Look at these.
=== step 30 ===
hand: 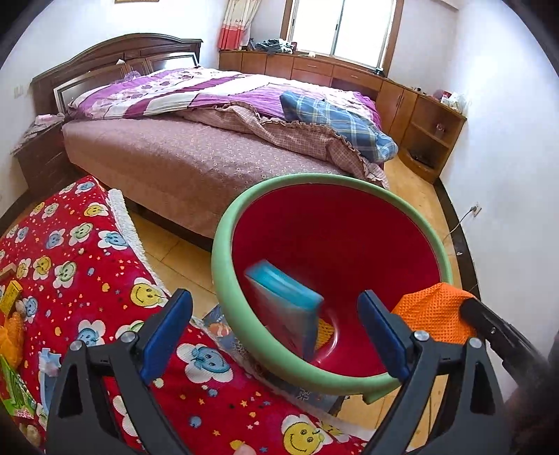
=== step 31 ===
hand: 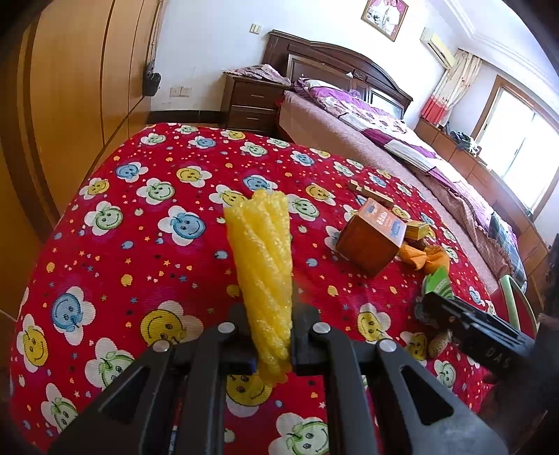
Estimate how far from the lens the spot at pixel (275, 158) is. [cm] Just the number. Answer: 28.4
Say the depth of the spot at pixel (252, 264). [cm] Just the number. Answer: 7.3
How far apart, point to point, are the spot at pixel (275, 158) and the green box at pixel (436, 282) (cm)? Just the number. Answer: 24.8
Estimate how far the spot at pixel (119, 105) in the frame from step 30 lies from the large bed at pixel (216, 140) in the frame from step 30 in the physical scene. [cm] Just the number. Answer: 85.2
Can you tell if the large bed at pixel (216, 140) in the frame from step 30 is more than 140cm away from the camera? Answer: Nope.
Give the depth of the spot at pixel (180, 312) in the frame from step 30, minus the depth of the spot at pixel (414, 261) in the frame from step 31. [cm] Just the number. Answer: -10.1
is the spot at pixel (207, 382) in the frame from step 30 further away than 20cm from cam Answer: Nope.
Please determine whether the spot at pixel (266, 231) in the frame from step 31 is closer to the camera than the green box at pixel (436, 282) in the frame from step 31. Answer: Yep.
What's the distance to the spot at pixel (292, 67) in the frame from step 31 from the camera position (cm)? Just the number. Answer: 144.0
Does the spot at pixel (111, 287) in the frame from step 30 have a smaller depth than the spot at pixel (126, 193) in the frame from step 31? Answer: Yep.
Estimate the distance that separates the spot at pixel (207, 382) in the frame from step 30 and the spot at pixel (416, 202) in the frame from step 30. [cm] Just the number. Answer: 176.3
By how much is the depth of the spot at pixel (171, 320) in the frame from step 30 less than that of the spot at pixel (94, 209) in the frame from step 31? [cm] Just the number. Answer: 5.8
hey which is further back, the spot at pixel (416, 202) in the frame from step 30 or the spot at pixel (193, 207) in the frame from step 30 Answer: spot at pixel (416, 202) in the frame from step 30
